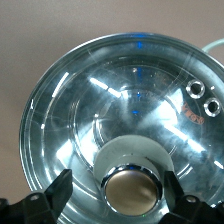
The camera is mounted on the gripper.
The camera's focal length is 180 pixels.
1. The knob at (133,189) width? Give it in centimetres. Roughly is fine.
4 cm
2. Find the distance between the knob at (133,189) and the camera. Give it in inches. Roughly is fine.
5 in
